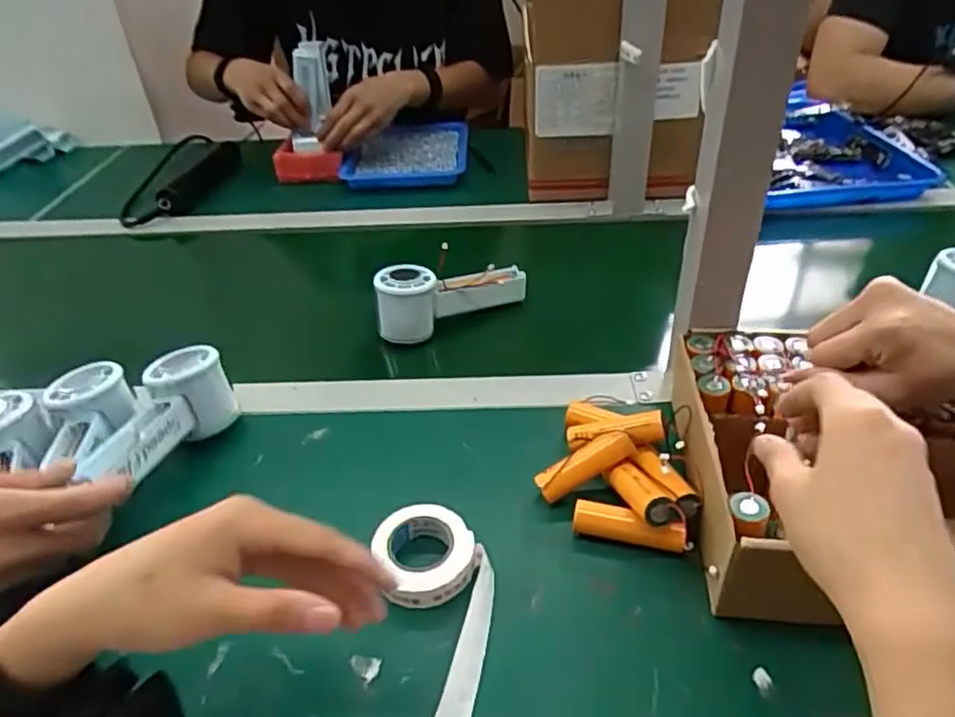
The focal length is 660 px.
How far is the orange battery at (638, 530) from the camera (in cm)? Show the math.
Endpoints: (573, 515), (687, 537)
Actual span ≈ 7.7 cm
Span in pixels = √((687 - 573)² + (537 - 515)²) = 116 px
Distance = focal length · actual span / span in pixels = 660 · 7.7 / 116 = 43.8 cm
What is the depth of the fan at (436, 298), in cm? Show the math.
Endpoints: (375, 294), (526, 294)
Actual span ≈ 14.6 cm
Span in pixels = 526 - 375 = 151 px
Distance = focal length · actual span / span in pixels = 660 · 14.6 / 151 = 63.8 cm
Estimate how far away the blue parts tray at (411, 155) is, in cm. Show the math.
Endpoints: (344, 157), (467, 153)
Actual span ≈ 18.3 cm
Span in pixels = √((467 - 344)² + (157 - 153)²) = 123 px
Distance = focal length · actual span / span in pixels = 660 · 18.3 / 123 = 98.2 cm
